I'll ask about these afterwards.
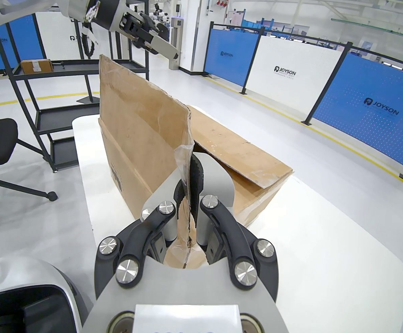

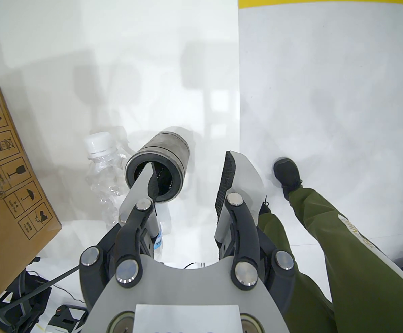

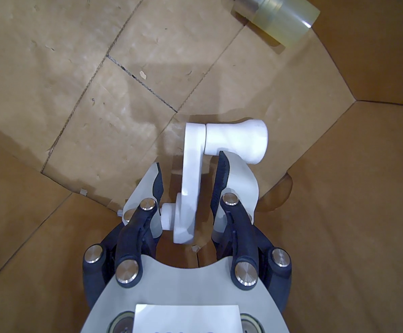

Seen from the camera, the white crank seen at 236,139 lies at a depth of 114mm.
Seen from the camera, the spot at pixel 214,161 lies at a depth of 143mm.
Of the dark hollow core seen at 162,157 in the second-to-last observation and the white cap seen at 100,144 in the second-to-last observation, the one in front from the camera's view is the dark hollow core.
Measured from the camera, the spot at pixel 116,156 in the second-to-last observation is 178mm away.
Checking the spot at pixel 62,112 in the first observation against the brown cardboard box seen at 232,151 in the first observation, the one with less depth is the brown cardboard box seen at 232,151 in the first observation.
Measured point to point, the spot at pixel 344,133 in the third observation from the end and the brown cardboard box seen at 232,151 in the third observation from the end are 2926mm apart.
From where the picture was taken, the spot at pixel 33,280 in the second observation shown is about 885mm away.
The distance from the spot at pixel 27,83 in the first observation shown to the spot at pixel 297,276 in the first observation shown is 1712mm.
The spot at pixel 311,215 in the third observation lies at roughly 120mm from the camera.
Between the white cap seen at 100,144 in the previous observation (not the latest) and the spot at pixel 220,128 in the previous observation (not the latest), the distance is 129mm.
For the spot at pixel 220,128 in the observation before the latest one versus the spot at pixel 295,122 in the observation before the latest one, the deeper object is the spot at pixel 295,122 in the observation before the latest one.
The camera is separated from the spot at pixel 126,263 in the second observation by 58mm.
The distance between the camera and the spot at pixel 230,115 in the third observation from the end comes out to 2417mm.
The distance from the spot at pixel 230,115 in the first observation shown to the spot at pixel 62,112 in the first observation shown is 1961mm.
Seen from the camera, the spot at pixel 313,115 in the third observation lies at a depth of 139mm.
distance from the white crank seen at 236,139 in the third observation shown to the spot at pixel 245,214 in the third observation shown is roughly 53mm
